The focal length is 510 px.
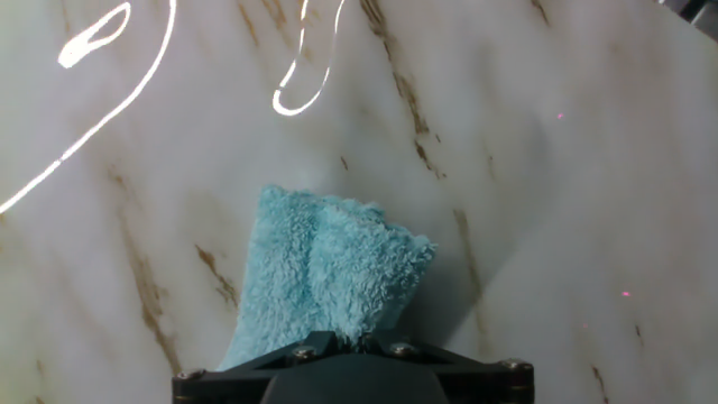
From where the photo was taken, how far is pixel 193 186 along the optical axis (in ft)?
0.827

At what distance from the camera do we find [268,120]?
25.2 centimetres

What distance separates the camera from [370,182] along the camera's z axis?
0.818 ft

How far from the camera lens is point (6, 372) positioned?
251 mm

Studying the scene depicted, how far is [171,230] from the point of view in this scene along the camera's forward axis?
0.824 feet

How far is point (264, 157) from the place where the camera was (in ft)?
0.825

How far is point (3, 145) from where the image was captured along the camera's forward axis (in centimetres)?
25.6

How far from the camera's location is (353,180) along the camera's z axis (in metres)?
0.250

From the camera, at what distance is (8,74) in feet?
0.845
